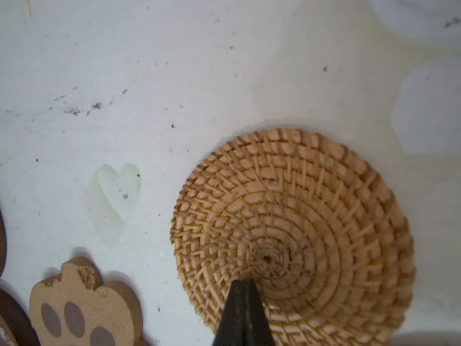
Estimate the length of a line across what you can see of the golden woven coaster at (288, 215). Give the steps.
Actual span ~ 11.0 cm
Edge pixels: (171, 236), (411, 237)
Span in the image = sqrt((411 - 171)**2 + (237 - 236)**2) = 240 px
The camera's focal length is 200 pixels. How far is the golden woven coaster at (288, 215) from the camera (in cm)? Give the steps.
Distance = focal length * actual span / span in the image = 200 * 11.0 / 240 = 9.2 cm
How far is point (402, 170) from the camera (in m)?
0.078
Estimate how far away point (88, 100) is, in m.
0.126
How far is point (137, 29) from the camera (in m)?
0.109
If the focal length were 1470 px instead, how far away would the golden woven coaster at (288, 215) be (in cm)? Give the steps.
Distance = focal length * actual span / span in the image = 1470 * 11.0 / 240 = 67.4 cm
